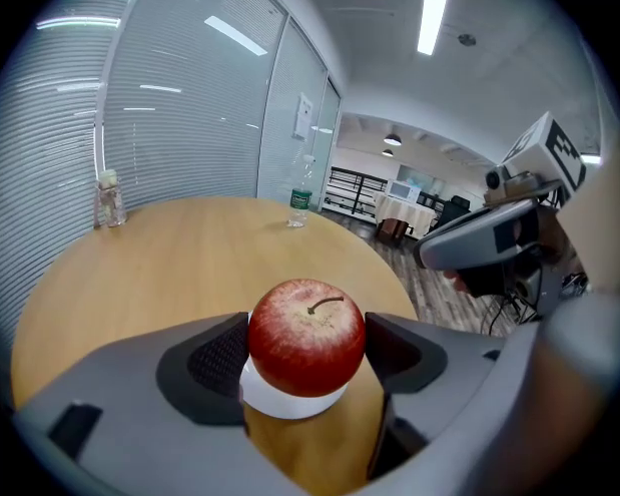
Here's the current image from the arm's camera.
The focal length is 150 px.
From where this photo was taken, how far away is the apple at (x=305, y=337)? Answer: Approximately 2.4 in.
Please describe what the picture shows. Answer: The picture shows a gripper holding a red apple above a white dish on a wooden table, with bottles standing farther back and an office-like room with glass partitions and blinds behind.
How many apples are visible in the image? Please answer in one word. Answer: One
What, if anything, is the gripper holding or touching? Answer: The gripper is holding a red apple.
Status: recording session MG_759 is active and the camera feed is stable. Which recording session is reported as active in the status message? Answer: The active recording session is MG_759.
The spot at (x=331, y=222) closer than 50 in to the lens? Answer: Yes.
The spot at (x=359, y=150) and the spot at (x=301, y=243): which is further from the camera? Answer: The spot at (x=359, y=150).
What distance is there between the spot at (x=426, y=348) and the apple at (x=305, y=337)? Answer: Approximately 1.9 in.
